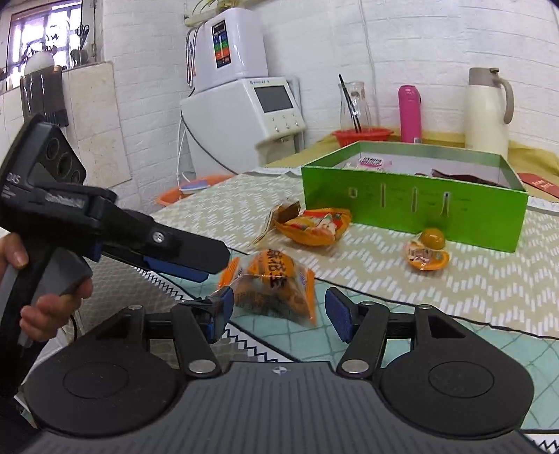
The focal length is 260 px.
Give the pixel coordinates of an orange packet.
=> [314, 225]
Find the green box. Give the pixel, then the depth in centimetres.
=> [419, 213], 25.7 cm
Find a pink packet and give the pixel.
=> Not visible
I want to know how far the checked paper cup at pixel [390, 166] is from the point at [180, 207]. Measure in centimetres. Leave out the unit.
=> Not in this picture
